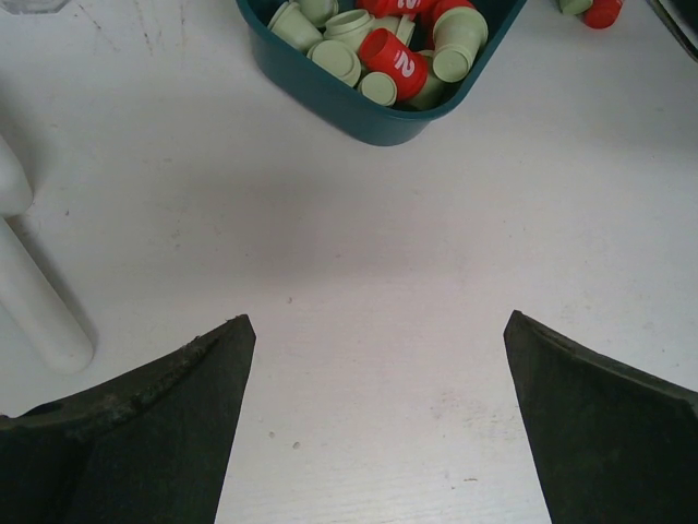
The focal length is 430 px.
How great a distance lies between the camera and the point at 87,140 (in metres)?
0.28

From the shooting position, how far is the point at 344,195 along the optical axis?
11.96 inches

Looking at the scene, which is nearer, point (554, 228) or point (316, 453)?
point (316, 453)

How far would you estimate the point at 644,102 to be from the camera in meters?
0.38

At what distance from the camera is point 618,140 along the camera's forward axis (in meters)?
0.37

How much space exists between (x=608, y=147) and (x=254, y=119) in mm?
295

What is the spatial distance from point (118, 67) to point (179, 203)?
0.345 feet

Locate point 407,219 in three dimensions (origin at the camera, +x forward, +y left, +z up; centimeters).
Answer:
(31.0, -4.1, 3.2)

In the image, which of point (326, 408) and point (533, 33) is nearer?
point (326, 408)

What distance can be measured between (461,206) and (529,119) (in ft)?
0.34

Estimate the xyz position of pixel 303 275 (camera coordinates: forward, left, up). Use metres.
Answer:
(0.287, 0.031, -0.008)

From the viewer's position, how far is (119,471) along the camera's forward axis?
69 mm

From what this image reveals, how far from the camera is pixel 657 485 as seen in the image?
69 mm

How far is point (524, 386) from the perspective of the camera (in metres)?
0.12

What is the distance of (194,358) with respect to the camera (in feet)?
0.35

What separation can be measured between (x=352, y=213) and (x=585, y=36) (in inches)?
11.10

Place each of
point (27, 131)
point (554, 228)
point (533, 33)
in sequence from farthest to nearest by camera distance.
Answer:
point (533, 33), point (554, 228), point (27, 131)

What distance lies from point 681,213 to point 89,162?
465 millimetres

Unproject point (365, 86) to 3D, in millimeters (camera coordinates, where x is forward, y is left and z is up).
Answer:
(275, -10, 114)

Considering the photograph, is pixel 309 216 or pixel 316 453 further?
pixel 309 216

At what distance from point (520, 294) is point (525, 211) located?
0.07 metres

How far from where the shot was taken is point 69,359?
0.782ft

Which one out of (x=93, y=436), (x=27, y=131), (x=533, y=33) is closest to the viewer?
(x=93, y=436)
